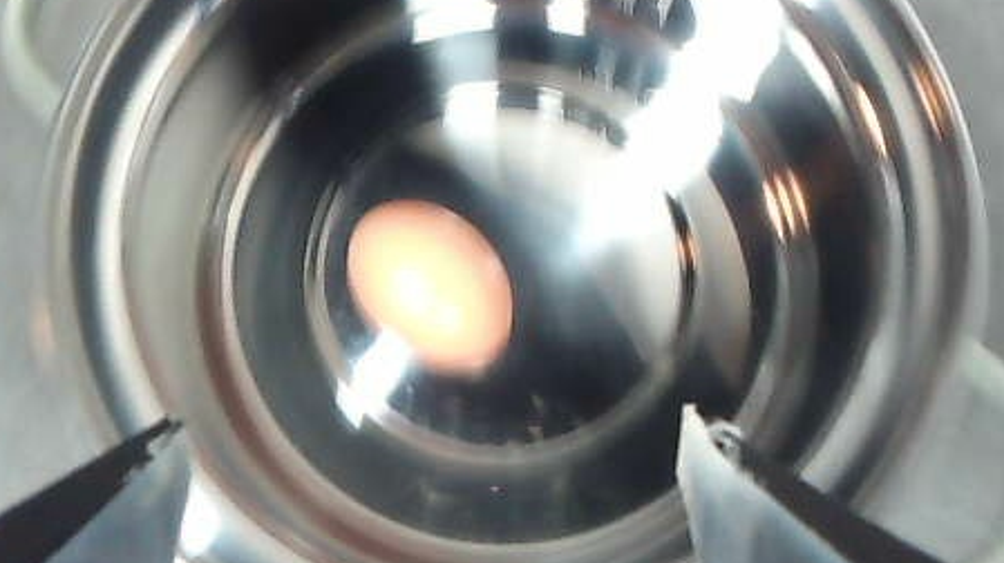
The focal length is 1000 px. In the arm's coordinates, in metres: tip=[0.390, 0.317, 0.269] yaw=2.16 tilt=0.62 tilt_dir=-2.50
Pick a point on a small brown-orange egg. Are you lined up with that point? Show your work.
Small brown-orange egg: pixel (428, 280)
Where the gripper would land if lowered straight down: (470, 480)
Offset right in the picture ≈ -0.015 m
Offset up in the picture ≈ 0.067 m
Picture right, in the arm's axes = (cos(yaw), sin(yaw)) = (cos(2.16), sin(2.16)) = (-0.556, 0.831)
Picture up, in the arm's axes = (-sin(yaw), cos(yaw)) = (-0.831, -0.556)
Move = offset right × picture right + offset up × picture up = -0.015 × (-0.556, 0.831) + 0.067 × (-0.831, -0.556) = (-0.047, -0.050) m
Target = tip + move = (0.390, 0.317) + (-0.047, -0.050) = (0.343, 0.267) m
Length of the move = √((-0.047)² + (-0.050)²) = 0.069 m
Lined up (within 0.02 m)? 0.069 ≥ 0.02, so no
